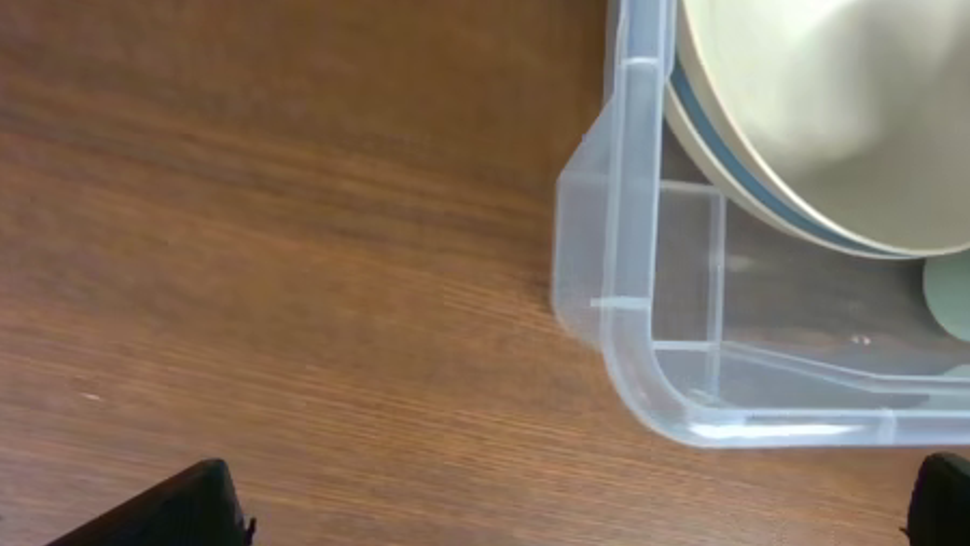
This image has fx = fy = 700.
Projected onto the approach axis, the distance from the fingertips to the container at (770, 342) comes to 7.7in.
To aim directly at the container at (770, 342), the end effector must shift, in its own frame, down.
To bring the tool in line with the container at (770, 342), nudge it right.
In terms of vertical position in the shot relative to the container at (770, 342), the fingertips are further down.
